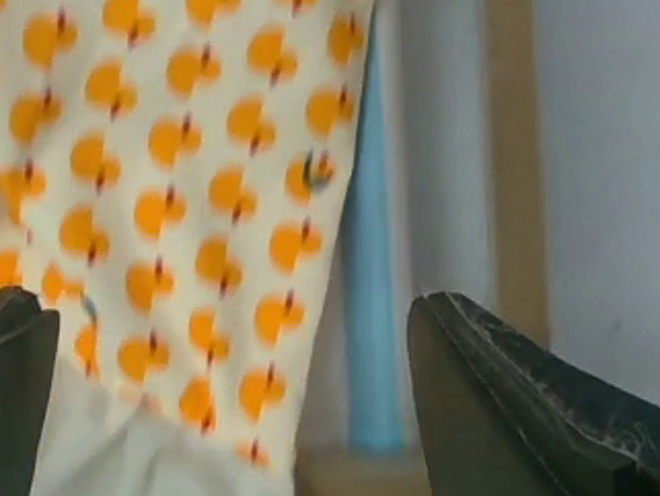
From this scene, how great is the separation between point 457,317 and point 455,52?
0.269m

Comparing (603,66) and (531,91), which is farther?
(603,66)

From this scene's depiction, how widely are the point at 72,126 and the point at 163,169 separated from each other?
0.030m

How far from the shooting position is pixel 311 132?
268mm

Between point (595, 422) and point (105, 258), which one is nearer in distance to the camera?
point (595, 422)

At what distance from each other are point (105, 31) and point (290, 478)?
139 millimetres

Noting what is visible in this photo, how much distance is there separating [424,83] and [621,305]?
0.120 m

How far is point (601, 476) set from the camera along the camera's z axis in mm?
74

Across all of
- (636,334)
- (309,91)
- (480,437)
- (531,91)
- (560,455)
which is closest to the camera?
(560,455)

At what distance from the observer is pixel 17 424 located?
0.124 m

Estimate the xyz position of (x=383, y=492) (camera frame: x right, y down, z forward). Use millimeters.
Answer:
(15, 71, 267)

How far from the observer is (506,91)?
0.242 meters

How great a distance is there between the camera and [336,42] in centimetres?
26.4

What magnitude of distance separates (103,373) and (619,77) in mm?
240

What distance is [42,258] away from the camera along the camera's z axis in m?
0.276

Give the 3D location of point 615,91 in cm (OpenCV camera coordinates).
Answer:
(11.7, -6.5, 37.5)

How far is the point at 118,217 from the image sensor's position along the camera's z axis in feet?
0.869

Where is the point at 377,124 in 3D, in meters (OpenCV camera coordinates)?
(0.014, -0.038, 0.278)

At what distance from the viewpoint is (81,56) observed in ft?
0.821

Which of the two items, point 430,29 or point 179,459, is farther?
point 430,29

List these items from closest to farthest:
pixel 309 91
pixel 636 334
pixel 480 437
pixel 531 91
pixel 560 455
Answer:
pixel 560 455 < pixel 480 437 < pixel 531 91 < pixel 309 91 < pixel 636 334

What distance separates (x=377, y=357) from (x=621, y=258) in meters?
0.141

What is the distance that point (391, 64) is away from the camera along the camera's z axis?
28.1 cm
